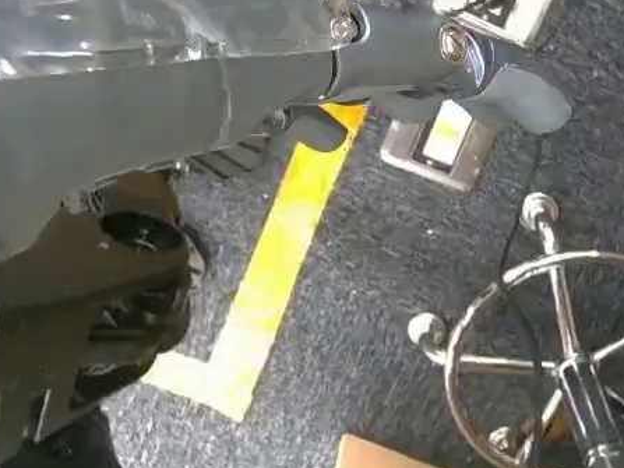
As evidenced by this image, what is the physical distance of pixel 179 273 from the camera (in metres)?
0.356

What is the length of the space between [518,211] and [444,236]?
0.309ft

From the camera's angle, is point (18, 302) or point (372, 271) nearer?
point (18, 302)

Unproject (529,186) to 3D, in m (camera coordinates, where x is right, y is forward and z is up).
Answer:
(0.258, 0.689, 0.057)

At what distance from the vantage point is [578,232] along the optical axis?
69.6 cm

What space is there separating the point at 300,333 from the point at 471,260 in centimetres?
23.5

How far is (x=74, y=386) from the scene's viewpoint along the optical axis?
0.331m

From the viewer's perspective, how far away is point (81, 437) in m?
0.449

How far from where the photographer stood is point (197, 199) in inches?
29.46

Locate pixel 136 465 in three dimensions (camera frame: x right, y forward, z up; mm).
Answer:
(-237, 879, -319)

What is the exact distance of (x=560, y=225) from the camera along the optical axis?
0.698 m

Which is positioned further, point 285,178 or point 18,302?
point 285,178

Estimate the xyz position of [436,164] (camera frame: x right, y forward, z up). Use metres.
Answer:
(0.146, 0.696, 0.082)

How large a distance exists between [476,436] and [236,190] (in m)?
0.405

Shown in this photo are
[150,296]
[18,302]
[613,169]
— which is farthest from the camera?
[613,169]

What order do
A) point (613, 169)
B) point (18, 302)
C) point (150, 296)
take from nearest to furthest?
point (18, 302) < point (150, 296) < point (613, 169)

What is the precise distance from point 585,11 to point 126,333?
1.859ft

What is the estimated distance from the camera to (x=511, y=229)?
710 millimetres

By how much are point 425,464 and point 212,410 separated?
0.297 meters

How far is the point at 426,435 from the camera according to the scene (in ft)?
2.650

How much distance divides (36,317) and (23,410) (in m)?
0.050

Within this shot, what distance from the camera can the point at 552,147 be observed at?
67.1 cm

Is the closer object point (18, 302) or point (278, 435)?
point (18, 302)
